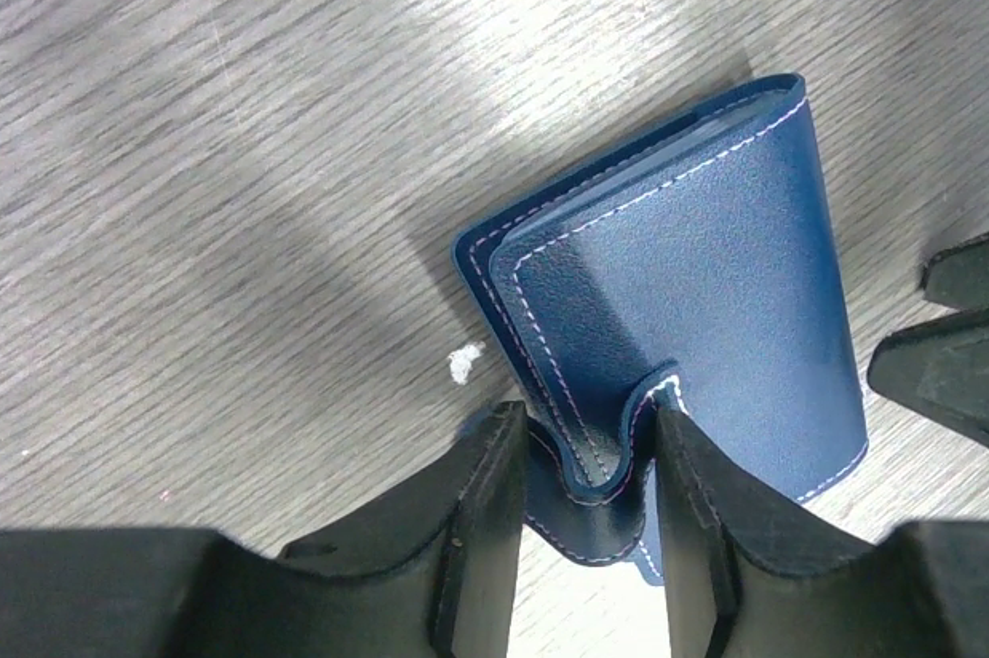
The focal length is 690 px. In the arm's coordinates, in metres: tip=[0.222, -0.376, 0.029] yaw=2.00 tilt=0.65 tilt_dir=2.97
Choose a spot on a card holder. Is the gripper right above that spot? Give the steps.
Card holder: pixel (652, 273)
Going straight down, the gripper lands at: (584, 420)
Error right in the image ≈ 0.011 m
Error up in the image ≈ 0.033 m
Image right, in the arm's axes = (cos(yaw), sin(yaw)) = (cos(2.00), sin(2.00)) = (-0.416, 0.909)
Image up, in the arm's axes = (-sin(yaw), cos(yaw)) = (-0.909, -0.416)
Move = error right · image right + error up · image up = 0.011 · (-0.416, 0.909) + 0.033 · (-0.909, -0.416) = (-0.035, -0.004) m
Goal = tip + move = (0.222, -0.376) + (-0.035, -0.004) = (0.187, -0.380) m
Length of the move = √((-0.035)² + (-0.004)²) = 0.035 m
Lined up (within 0.02 m)? 0.035 ≥ 0.02, so no
